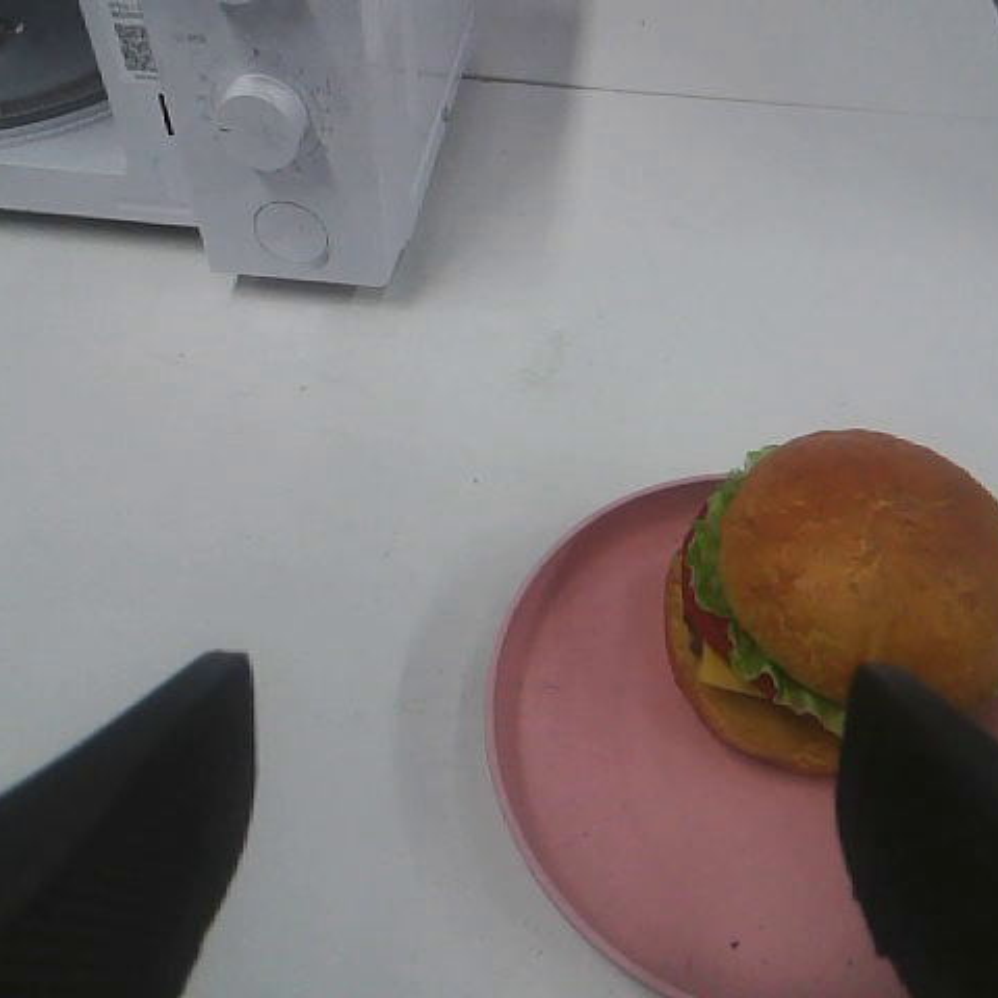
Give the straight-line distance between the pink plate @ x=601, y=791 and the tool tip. 23.9 centimetres
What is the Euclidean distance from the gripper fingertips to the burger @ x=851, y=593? 19.6 centimetres
